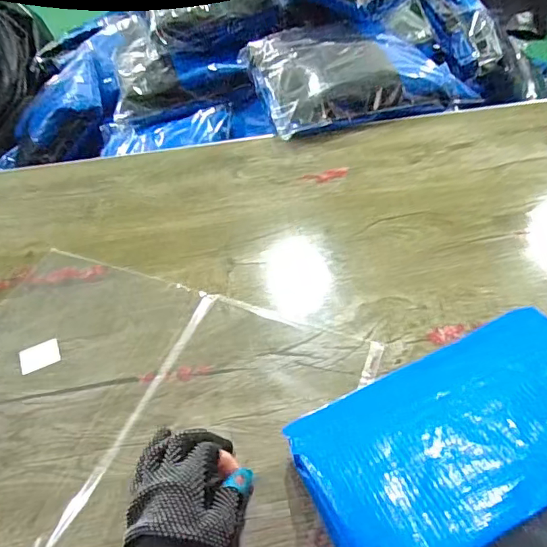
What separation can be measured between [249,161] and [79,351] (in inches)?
13.59

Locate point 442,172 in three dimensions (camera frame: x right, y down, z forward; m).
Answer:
(0.222, -0.133, 0.662)

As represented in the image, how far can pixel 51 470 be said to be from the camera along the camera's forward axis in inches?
17.84

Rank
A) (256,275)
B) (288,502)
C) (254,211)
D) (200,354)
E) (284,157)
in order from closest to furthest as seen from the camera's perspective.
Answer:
(288,502) → (200,354) → (256,275) → (254,211) → (284,157)

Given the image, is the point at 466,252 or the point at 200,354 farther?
the point at 466,252

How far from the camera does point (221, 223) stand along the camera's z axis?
0.633 metres

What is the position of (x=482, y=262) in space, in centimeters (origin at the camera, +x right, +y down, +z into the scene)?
(23.8, -1.3, 57.2)

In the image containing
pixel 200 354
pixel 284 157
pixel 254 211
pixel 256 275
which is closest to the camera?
pixel 200 354

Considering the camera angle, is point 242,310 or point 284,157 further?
point 284,157

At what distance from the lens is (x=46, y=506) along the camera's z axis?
17.03 inches

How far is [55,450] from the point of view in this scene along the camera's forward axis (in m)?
0.465

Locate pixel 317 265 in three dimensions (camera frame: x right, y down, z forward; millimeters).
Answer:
(50, -10, 573)

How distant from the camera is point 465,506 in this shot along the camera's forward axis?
32.1 centimetres

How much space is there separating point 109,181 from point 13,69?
4.130 ft

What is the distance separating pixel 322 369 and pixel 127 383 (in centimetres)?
19.4

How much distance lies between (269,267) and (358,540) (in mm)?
313

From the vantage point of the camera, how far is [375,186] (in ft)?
2.133

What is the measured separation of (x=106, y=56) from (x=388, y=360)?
0.945m

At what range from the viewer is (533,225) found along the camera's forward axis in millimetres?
594

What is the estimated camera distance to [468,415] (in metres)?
0.376

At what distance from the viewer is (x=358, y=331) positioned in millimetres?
520

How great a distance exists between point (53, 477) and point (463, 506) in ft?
1.127

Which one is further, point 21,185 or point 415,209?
point 21,185
